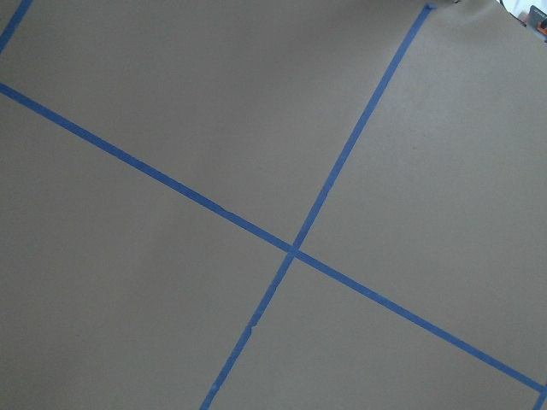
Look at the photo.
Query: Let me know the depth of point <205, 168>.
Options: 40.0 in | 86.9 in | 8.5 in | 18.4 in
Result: 18.4 in
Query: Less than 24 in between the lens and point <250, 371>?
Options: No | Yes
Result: Yes
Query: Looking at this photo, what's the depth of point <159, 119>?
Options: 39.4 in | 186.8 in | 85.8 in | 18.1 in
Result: 18.1 in
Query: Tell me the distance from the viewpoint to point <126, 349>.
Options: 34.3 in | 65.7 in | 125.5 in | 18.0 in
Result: 18.0 in
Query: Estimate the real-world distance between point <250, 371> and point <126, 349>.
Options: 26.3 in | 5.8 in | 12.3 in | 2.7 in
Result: 5.8 in
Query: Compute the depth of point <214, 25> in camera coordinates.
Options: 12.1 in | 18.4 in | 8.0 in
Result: 18.4 in
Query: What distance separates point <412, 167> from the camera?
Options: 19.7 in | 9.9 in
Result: 19.7 in
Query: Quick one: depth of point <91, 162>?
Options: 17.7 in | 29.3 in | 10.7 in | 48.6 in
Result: 17.7 in
